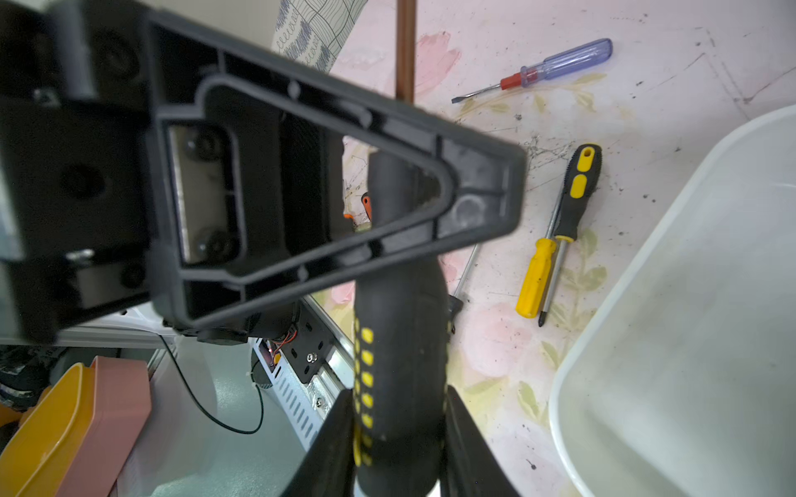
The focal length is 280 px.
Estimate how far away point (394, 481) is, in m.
0.065
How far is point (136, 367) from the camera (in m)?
0.594
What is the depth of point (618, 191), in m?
0.247
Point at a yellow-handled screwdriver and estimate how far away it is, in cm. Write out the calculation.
Pixel: (535, 283)
Edge pixels: (524, 316), (563, 189)
Size in pixels = √((563 − 524)² + (316 − 189)²) = 133 px
Physical size ≈ 11.7 cm
Depth = focal length × physical size / size in pixels = 280 × 11.7 / 133 = 24.6 cm
